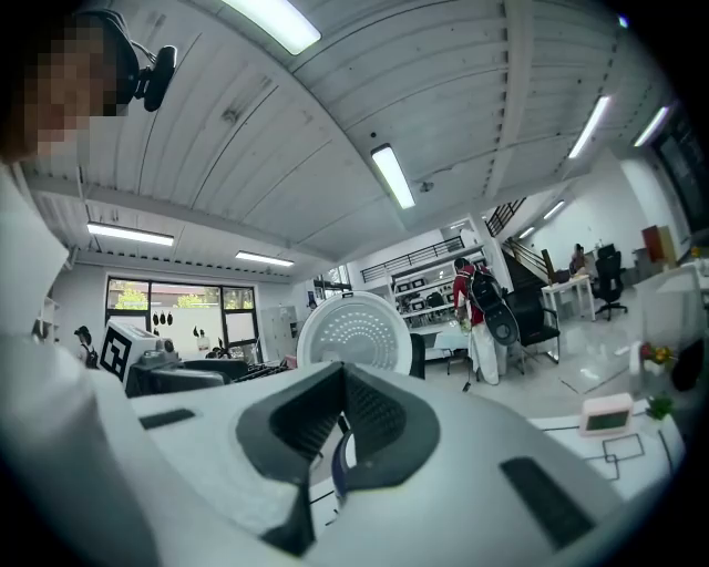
Report the depth value at the spot at x=317, y=263.
1: 4.5m
2: 2.9m
=> 1
Along the viewing direction, how far away is the spot at x=290, y=154?
1: 0.7m
2: 3.1m
3: 0.3m
4: 1.4m
=> 4
From where this photo was taken, how far away is the spot at x=347, y=208?
1: 3.9m
2: 5.8m
3: 2.6m
4: 1.7m
=> 3
Report the depth value at the spot at x=256, y=245.
1: 2.0m
2: 4.2m
3: 2.9m
=> 3
Depth to the spot at x=437, y=174, please.
1: 2.1m
2: 1.0m
=> 1
How much distance separates the camera from the spot at x=196, y=315?
1: 5.5m
2: 3.1m
=> 2
Camera-to-spot at x=227, y=160 range?
1: 2.7m
2: 0.6m
3: 5.7m
4: 1.2m
=> 4
